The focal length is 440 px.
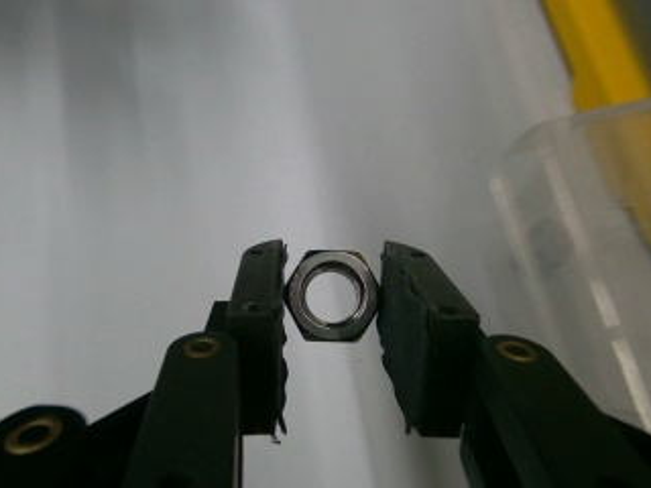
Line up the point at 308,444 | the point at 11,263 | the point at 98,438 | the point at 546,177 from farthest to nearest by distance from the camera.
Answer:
the point at 11,263 > the point at 308,444 > the point at 546,177 > the point at 98,438

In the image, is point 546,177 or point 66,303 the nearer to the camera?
point 546,177

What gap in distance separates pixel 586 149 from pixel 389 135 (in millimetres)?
117

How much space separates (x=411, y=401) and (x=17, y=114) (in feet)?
0.824

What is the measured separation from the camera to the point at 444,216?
0.203 meters

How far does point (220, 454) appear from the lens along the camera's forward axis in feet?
0.159

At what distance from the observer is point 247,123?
0.719 ft

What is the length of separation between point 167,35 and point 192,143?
0.070 m

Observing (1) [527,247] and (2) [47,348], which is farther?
(2) [47,348]

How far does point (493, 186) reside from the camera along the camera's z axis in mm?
207

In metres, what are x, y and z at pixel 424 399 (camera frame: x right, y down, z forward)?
(0.017, 0.026, 0.076)

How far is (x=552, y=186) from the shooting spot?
101mm

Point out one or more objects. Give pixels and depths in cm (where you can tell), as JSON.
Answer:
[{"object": "clear drawer wall", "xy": [611, 253]}, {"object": "steel hex nut", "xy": [330, 295], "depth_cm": 19.4}]

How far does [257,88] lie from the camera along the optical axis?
22.5 cm

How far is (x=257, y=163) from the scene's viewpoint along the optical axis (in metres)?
0.213

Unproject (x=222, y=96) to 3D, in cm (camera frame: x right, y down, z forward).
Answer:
(-5.3, -7.6, 22.4)

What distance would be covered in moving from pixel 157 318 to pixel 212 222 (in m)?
0.050

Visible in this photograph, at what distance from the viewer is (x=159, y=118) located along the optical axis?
22.1 centimetres
